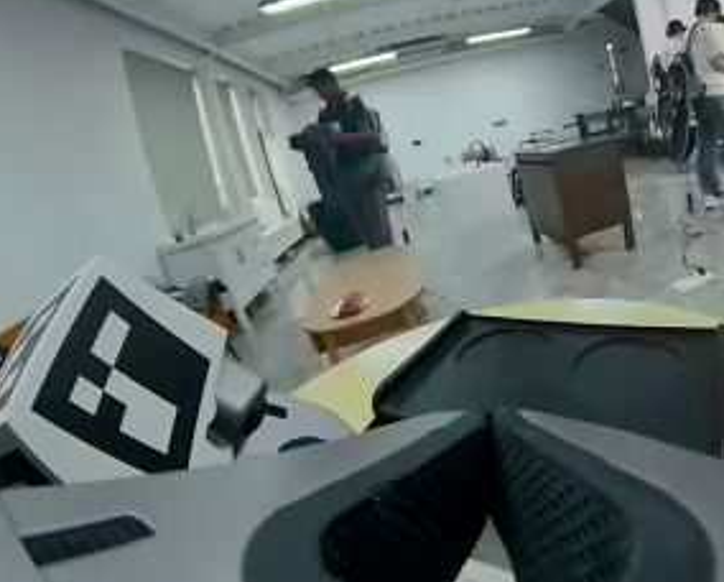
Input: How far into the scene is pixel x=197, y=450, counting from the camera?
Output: 0.14 metres
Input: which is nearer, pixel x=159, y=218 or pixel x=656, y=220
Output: pixel x=656, y=220
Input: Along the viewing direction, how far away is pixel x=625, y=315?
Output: 0.41 metres
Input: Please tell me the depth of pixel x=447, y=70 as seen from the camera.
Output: 4.51 metres
